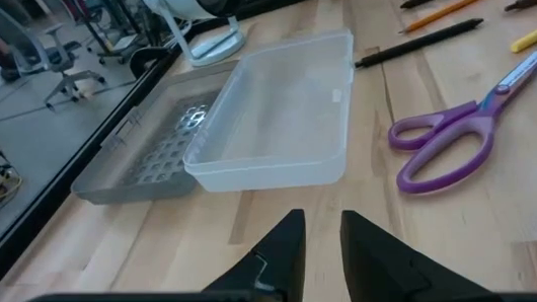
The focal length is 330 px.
Input: Could you tell me how far to the left or right the box located at (276,112) is from the fingers, in cm?
Output: 3 to the left
Input: Along the gripper's forward direction, how far do the fingertips have left to the box located at (276,112), in cm?
Output: 26
